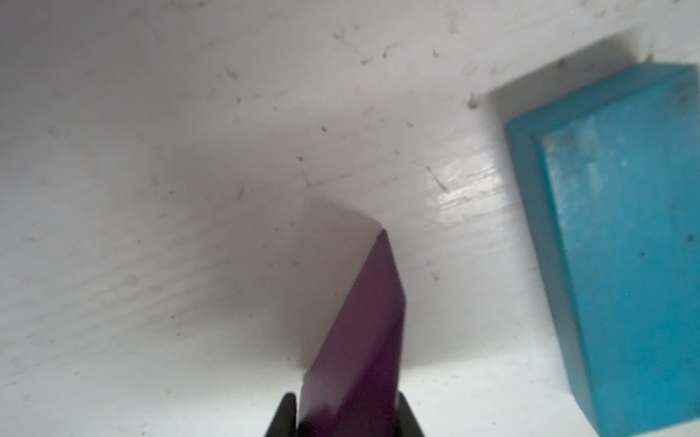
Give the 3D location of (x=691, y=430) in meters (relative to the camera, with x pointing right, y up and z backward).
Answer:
(0.115, -0.067, -0.119)

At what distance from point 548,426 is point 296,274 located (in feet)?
0.326

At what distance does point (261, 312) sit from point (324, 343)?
0.020 m

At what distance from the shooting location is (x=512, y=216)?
0.286 feet

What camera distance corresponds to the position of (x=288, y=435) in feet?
0.253

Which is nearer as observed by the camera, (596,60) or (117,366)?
(596,60)

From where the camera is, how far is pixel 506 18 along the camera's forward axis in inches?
2.76

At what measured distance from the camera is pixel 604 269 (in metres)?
0.076

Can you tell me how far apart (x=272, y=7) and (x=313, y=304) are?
0.230 ft

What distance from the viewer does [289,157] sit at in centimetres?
8.1

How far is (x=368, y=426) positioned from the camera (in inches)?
2.92

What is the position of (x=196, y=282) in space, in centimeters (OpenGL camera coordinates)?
(-4.3, -1.7, -9.5)

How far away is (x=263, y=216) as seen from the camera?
8.7cm

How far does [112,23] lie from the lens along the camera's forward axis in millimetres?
70

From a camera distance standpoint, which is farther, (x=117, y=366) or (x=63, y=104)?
(x=117, y=366)

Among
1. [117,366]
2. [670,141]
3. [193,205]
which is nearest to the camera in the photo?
[670,141]
